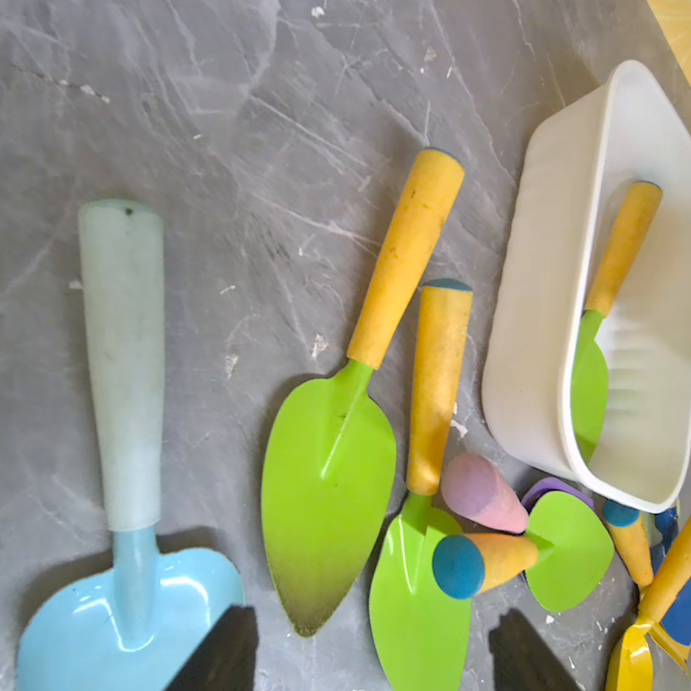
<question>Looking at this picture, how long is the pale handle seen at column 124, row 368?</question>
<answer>10.3 cm.</answer>
